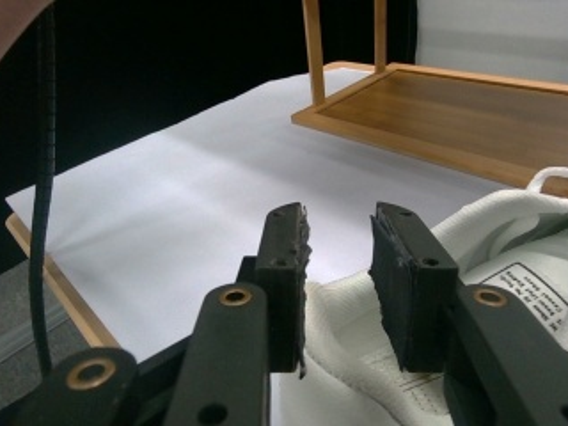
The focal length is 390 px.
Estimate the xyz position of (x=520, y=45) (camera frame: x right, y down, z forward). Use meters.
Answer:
(1.000, -0.708, 1.558)

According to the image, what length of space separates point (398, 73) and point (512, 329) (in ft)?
1.838

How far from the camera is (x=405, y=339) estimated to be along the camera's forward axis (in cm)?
8.1

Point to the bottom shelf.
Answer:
(506, 114)

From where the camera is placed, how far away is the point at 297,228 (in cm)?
9.7

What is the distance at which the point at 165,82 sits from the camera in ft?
4.022

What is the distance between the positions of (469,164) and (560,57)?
1.598 m

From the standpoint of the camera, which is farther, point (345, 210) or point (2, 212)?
point (2, 212)

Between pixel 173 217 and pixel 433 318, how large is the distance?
31.6 centimetres

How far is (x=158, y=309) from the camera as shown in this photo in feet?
0.905

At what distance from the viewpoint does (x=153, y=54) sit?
1.174 metres

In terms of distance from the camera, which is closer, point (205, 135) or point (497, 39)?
point (205, 135)

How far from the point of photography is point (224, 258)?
30.7cm

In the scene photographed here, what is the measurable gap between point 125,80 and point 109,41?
10.9 cm

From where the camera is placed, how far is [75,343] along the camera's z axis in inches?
43.80

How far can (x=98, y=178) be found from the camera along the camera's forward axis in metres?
0.450

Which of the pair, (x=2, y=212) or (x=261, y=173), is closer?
(x=261, y=173)

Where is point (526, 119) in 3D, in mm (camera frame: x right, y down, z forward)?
(259, -100, 396)
